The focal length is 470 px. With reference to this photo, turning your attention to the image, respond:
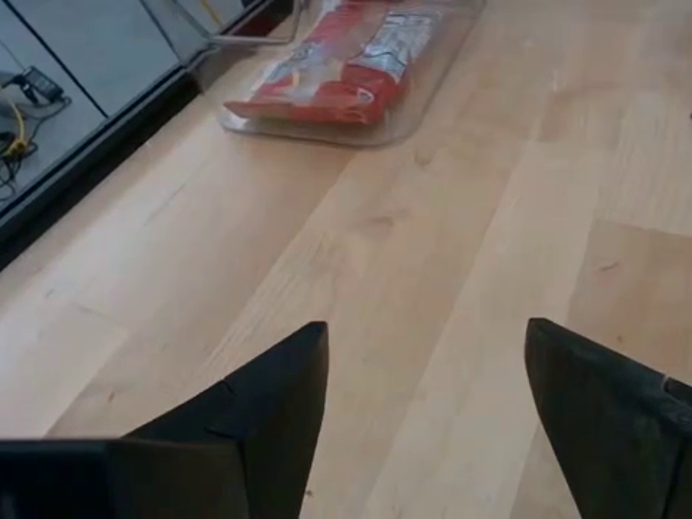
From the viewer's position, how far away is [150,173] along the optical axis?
0.318 meters

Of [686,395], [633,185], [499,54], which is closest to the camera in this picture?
[686,395]

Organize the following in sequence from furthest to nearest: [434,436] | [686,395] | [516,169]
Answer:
[516,169] → [434,436] → [686,395]

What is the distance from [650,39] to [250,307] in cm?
31.0

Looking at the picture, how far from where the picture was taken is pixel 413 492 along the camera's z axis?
0.521ft

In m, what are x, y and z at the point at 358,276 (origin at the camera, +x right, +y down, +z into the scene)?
(0.006, 0.008, 0.225)

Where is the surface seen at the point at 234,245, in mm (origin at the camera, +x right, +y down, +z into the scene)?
(-59, -7, 257)

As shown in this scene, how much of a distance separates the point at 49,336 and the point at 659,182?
314 mm

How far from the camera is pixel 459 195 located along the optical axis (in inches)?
9.59

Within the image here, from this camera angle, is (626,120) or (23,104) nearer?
(626,120)

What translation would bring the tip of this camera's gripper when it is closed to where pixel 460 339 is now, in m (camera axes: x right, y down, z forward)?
(0.028, 0.013, 0.083)

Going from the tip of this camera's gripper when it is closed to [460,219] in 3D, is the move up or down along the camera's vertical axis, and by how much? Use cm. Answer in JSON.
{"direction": "up", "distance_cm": 4.0}

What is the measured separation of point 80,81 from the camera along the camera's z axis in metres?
2.431

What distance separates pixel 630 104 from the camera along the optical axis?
0.259 meters

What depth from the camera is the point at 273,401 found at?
0.069 m

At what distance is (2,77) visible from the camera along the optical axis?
7.689 feet

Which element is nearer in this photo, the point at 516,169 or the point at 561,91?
the point at 516,169

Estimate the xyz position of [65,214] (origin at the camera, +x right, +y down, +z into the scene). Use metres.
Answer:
(-0.175, -0.028, 0.307)

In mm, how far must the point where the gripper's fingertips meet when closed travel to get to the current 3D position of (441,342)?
88

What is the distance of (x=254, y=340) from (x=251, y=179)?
4.55 inches

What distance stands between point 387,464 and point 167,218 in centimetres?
19.4

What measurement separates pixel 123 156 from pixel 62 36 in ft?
10.413

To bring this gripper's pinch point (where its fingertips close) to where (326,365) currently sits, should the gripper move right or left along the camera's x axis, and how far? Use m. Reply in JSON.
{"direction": "left", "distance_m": 0.024}

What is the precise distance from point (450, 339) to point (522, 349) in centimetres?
2.9

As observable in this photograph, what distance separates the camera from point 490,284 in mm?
204

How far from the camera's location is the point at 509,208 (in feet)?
0.756

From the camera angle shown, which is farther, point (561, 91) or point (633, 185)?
point (561, 91)
